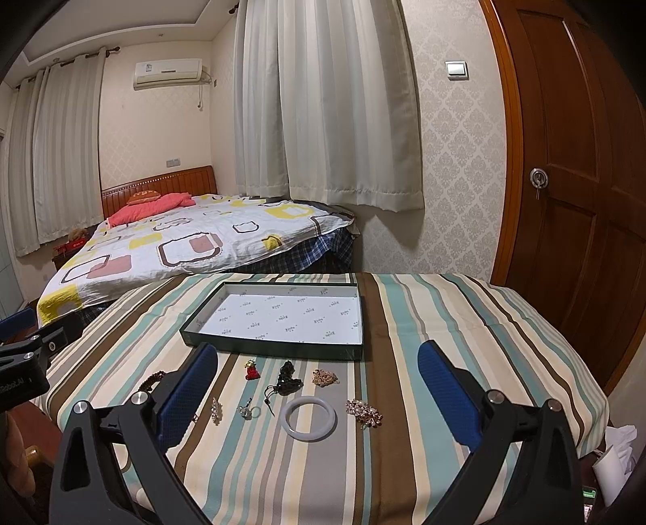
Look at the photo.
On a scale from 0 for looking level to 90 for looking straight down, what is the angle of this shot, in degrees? 22 deg
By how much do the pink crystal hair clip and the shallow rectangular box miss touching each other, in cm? 8.1 centimeters
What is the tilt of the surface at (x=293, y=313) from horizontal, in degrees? 1 deg
